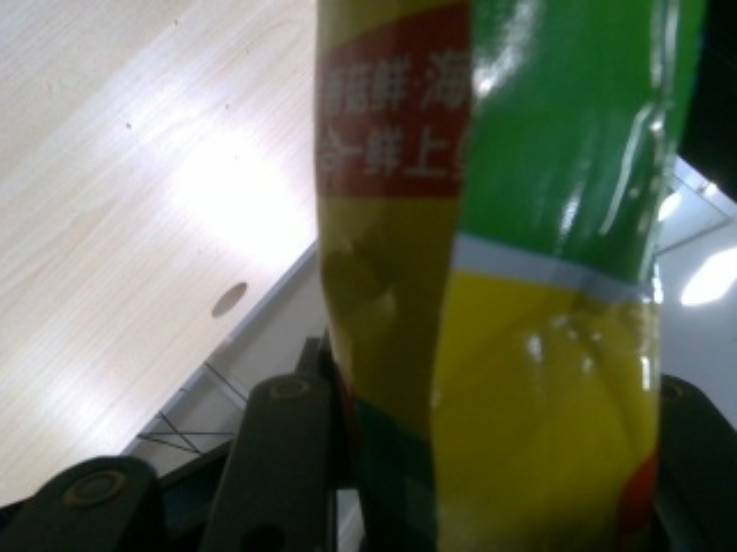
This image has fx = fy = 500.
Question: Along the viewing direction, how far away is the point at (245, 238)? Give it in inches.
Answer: 20.4 in

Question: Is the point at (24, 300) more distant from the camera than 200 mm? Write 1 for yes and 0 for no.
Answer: 1

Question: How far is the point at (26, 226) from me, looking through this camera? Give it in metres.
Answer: 0.277 m

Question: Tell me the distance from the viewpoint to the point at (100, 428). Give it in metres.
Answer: 0.616 m

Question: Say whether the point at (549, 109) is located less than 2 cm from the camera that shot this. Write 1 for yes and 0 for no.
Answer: 0

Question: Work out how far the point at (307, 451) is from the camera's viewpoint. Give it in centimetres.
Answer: 6.7 cm

